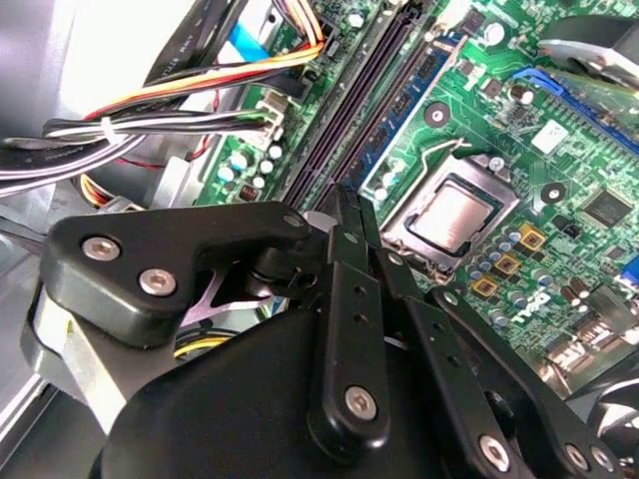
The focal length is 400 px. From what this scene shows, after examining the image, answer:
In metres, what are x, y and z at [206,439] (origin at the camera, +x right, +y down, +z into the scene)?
(-0.016, 0.029, 0.056)

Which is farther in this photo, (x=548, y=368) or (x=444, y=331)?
(x=548, y=368)

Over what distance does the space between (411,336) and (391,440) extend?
29 mm

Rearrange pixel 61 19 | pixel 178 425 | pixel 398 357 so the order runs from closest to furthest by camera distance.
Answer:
1. pixel 178 425
2. pixel 398 357
3. pixel 61 19

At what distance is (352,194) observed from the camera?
0.168 metres

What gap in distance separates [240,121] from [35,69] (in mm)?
126

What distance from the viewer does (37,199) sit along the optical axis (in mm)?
166

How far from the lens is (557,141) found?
18.7 cm

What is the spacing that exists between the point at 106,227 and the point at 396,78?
140 mm

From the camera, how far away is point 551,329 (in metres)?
0.247

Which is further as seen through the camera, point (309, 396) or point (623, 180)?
point (623, 180)

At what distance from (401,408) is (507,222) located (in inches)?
6.27

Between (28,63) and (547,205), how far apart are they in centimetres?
27.3

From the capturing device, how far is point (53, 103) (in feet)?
0.671

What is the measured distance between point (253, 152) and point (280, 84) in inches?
2.21

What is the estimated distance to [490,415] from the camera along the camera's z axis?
0.076 meters

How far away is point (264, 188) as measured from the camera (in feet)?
0.651

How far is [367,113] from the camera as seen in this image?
0.181 meters

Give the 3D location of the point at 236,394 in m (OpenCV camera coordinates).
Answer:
(-0.013, 0.026, 0.065)

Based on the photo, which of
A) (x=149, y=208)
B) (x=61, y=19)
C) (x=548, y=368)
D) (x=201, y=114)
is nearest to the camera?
(x=201, y=114)

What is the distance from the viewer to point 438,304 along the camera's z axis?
4.67 inches

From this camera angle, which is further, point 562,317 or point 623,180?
point 562,317

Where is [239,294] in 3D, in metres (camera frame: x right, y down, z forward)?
(-0.022, 0.016, 0.110)
